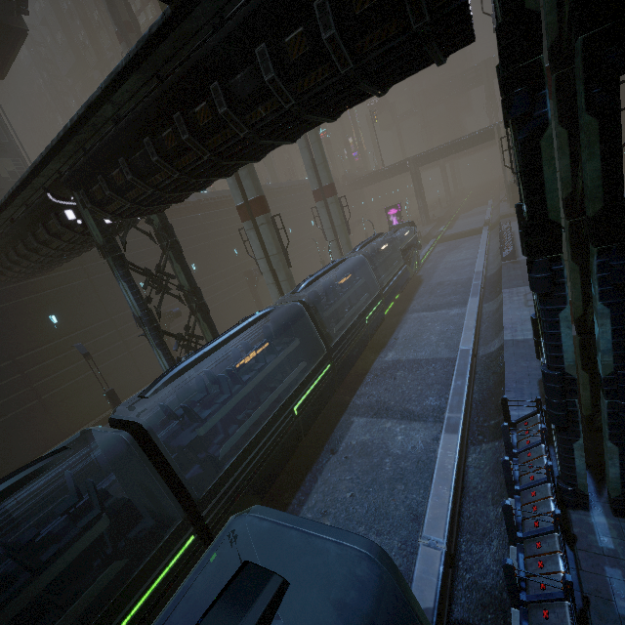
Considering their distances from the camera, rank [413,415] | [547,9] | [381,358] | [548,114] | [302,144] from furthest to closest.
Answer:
[302,144] → [381,358] → [413,415] → [547,9] → [548,114]

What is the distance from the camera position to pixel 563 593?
5.30 meters

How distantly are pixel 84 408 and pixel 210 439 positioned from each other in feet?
50.6

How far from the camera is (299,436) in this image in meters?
12.5

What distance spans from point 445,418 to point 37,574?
11.8m

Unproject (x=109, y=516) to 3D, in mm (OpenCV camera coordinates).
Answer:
(-4648, 4670, 7168)

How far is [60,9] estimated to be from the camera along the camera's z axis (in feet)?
190

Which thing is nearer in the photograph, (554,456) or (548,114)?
(548,114)

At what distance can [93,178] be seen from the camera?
9.98 m

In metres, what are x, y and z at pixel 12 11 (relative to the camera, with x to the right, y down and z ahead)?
(-19.74, -19.81, 20.55)

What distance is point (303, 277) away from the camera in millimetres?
45500

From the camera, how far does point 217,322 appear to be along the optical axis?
104 feet

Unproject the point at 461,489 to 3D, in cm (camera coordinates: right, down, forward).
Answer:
(451, 536, 945)

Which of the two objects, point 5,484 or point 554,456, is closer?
point 5,484

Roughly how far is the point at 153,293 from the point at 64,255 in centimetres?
1154

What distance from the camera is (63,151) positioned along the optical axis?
30.6 feet

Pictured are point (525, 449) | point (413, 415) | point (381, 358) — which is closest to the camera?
point (525, 449)

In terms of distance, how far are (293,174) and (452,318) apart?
177 ft

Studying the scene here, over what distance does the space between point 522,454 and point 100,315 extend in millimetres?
26078

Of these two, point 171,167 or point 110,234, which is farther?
point 110,234

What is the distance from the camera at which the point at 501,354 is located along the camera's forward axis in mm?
14031

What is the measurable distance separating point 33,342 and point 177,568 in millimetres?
19220

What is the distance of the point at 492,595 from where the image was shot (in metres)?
6.72
